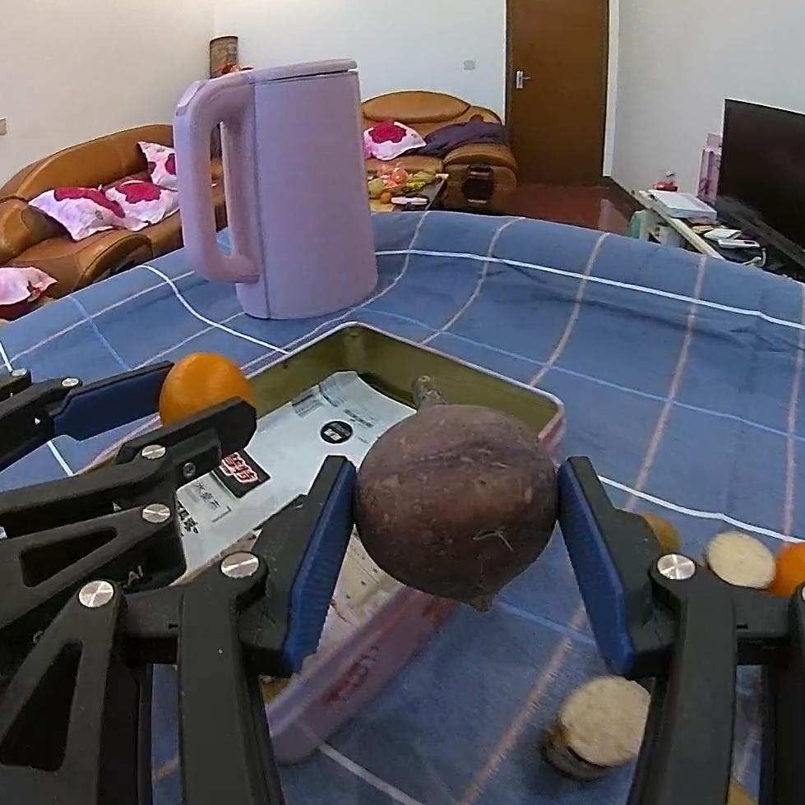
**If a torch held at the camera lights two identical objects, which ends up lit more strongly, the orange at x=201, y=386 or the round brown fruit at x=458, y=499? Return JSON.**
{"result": "the round brown fruit"}

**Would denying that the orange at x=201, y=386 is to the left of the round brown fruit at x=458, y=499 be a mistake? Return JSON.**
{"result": "yes"}

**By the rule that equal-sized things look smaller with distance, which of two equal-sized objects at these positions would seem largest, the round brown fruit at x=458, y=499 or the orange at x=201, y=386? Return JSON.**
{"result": "the round brown fruit"}

